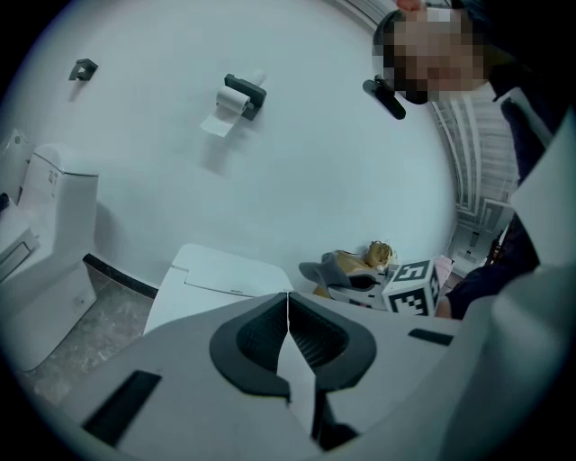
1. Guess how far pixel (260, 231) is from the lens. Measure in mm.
Roughly 616 millimetres
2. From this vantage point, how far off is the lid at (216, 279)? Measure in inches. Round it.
Roughly 13 inches
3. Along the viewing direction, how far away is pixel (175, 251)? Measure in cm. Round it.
Roughly 52 centimetres
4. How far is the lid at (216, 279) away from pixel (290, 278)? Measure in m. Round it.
Roughly 0.49 metres
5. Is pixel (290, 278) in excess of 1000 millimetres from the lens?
Nope
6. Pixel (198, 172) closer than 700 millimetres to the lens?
Yep
